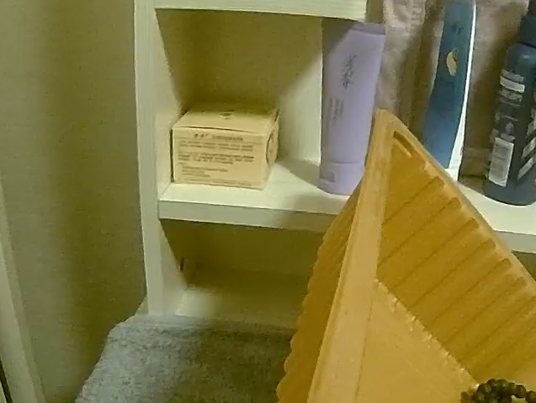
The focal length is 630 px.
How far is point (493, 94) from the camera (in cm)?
40.7
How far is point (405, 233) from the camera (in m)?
0.32
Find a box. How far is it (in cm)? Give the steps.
Pixel: (220, 144)
Opposite edges: (172, 142), (277, 147)
Span in pixels = √((277 - 172)² + (147 - 142)²) = 105 px
True span ≈ 6.8 cm
Distance from the camera = focal length · true span / span in pixels = 630 · 6.8 / 105 = 40.8 cm
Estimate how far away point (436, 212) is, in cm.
31.4
